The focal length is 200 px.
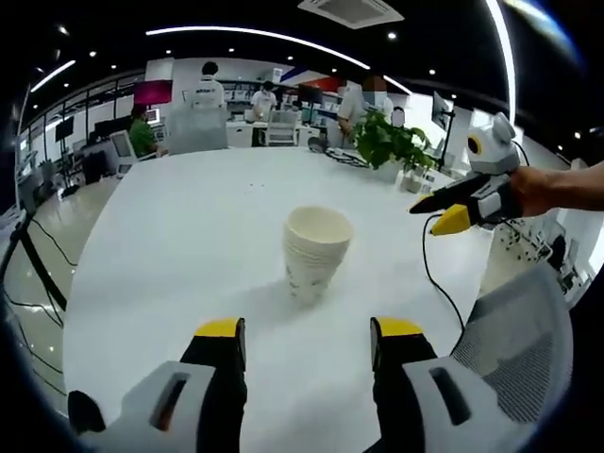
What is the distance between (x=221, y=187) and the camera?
541mm

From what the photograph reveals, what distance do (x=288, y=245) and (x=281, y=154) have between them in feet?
2.95

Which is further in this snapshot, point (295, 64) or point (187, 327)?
point (295, 64)

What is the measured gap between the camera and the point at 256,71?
4015mm

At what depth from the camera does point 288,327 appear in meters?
0.22

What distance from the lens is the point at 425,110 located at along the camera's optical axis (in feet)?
13.86

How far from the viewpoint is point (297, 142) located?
10.291 ft

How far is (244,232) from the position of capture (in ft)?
1.22

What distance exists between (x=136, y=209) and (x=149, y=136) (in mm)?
1819

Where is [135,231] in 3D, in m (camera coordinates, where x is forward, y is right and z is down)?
(0.307, -0.365, 0.011)

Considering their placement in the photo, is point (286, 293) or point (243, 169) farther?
point (243, 169)

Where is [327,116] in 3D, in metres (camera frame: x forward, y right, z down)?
(5.095, 0.605, -3.160)

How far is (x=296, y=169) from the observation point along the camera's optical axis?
784 mm

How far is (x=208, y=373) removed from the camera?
0.167 feet

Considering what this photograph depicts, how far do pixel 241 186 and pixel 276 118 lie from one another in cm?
274.0

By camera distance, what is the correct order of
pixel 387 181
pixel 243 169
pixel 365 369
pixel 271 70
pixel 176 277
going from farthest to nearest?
pixel 271 70, pixel 387 181, pixel 243 169, pixel 176 277, pixel 365 369

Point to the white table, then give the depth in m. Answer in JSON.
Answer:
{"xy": [170, 245], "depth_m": 0.301}

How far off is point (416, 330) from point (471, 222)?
181mm
